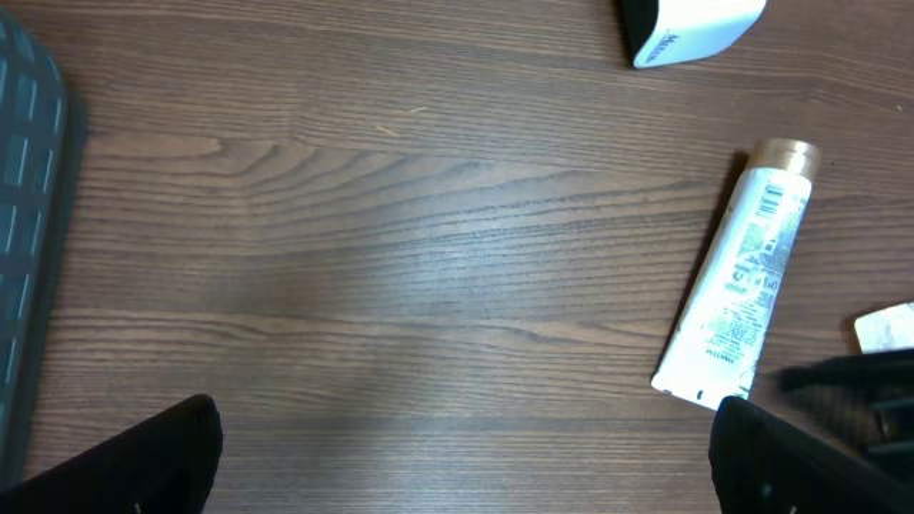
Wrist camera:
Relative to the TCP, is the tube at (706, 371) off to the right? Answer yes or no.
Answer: Yes.
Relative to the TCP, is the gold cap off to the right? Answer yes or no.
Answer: Yes.
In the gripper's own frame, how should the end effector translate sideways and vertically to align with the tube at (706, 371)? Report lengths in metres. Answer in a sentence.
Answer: The gripper should go 0.190 meters to the right and 0.162 meters down.
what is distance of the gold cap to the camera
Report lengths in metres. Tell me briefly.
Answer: The gold cap sits 0.349 meters from the camera.
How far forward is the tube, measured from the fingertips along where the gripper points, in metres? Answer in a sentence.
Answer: The forward distance from the fingertips along the gripper's pointing direction to the tube is 0.210 meters.
